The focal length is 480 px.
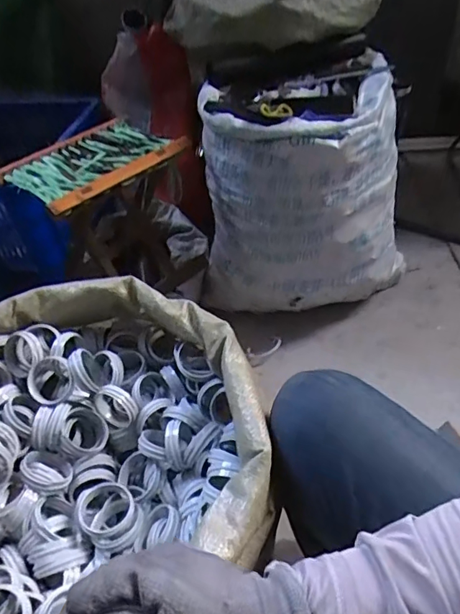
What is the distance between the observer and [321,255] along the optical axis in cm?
101.1

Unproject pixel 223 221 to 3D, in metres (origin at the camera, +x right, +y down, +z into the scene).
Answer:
(-0.014, -0.186, 1.053)

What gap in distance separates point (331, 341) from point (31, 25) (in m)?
1.475

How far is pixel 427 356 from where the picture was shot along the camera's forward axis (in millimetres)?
1112

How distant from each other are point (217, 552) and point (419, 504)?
181 mm

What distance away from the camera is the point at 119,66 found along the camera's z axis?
4.002 ft

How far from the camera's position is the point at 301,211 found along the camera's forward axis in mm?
944

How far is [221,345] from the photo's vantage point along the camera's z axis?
55.8 cm

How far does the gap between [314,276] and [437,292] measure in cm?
40.5

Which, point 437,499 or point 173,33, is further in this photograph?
point 173,33

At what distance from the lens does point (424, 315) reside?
1190mm

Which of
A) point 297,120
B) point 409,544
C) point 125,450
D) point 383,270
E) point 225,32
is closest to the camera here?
point 409,544

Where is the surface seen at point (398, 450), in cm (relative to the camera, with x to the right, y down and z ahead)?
(15.5, 13.2, 43.7)

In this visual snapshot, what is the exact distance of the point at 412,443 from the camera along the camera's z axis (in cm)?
44.2

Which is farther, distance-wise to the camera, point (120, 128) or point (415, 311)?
point (415, 311)

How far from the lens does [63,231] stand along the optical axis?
1092 mm

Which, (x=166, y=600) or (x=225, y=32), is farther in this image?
(x=225, y=32)

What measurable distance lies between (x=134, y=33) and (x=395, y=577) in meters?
1.361

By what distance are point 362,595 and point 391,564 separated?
0.027 metres

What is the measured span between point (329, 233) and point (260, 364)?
1.142 feet

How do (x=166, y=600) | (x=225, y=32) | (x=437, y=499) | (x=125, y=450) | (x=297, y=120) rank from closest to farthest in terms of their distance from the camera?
(x=166, y=600)
(x=437, y=499)
(x=125, y=450)
(x=297, y=120)
(x=225, y=32)

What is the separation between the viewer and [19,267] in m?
1.183

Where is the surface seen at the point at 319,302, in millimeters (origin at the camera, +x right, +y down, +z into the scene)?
(211, -10, 1133)
